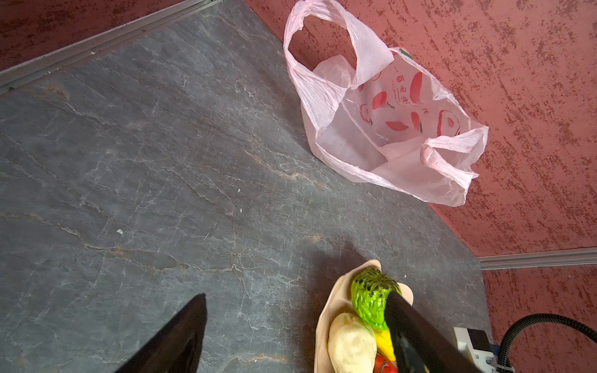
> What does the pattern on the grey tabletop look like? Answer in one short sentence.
It looks like dark stone with thin brownish veins running through it.
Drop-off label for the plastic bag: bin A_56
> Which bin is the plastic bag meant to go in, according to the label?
Bin A_56
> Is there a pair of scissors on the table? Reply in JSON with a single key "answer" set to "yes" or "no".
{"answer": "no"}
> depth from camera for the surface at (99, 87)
It's about 0.256 metres away.
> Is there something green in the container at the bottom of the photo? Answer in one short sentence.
Yes, there is a bumpy green item in the container.
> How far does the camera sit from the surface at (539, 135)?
0.470 metres from the camera.
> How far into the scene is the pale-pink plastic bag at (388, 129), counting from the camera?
0.586 metres from the camera.
